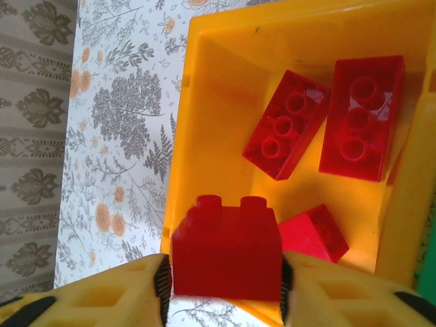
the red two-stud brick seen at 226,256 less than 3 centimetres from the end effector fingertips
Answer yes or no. Yes
